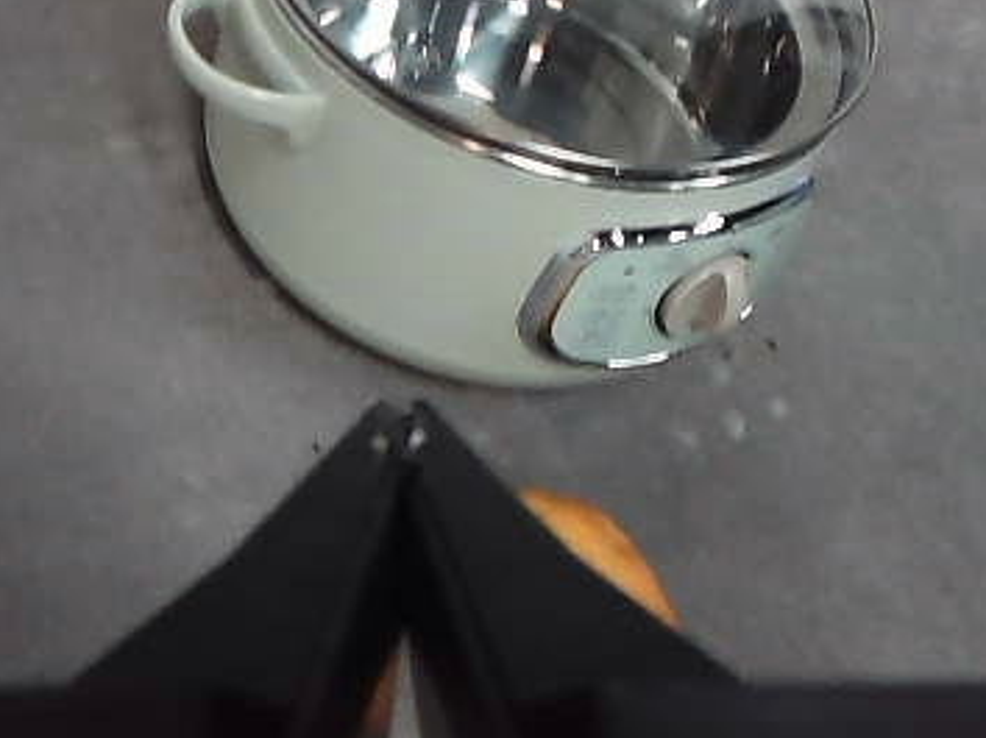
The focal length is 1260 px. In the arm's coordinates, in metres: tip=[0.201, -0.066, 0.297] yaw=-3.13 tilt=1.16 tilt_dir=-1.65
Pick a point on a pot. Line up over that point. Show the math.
Pot: pixel (435, 229)
Spot straight below the gripper: below the picture
Error right in the picture ≈ 0.054 m
Error up in the picture ≈ 0.217 m
Picture right, in the arm's axes = (cos(yaw), sin(yaw)) = (cos(-3.13), sin(-3.13)) = (-1.000, -0.012)
Picture up, in the arm's axes = (-sin(yaw), cos(yaw)) = (0.012, -1.000)
Move = error right × picture right + error up × picture up = 0.054 × (-1.000, -0.012) + 0.217 × (0.012, -1.000) = (-0.051, -0.218) m
Target = tip + move = (0.201, -0.066) + (-0.051, -0.218) = (0.150, -0.284) m
Distance to move = √((-0.051)² + (-0.218)²) = 0.224 m
Lined up before the move (within 0.02 m)? 0.224 ≥ 0.02, so no
